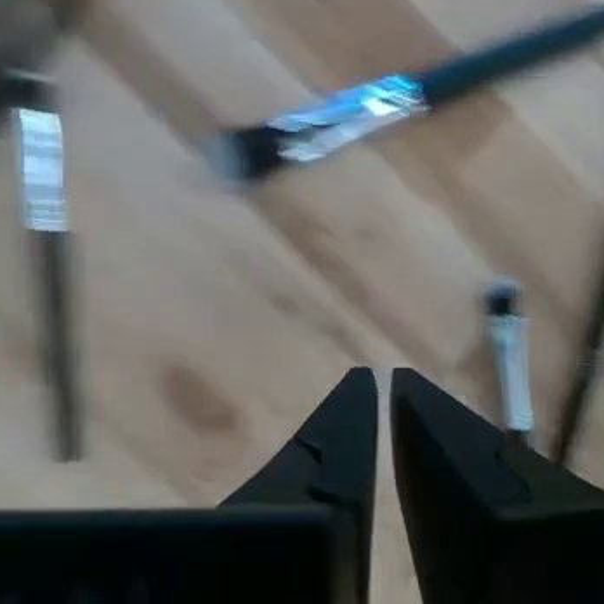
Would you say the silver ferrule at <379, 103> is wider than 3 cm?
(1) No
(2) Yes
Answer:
1
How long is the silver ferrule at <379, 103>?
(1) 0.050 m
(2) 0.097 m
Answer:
1
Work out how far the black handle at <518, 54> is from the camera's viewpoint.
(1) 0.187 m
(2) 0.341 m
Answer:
1
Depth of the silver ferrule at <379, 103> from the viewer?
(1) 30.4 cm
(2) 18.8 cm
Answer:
2
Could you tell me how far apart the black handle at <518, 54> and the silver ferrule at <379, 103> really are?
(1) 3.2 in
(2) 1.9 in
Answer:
2
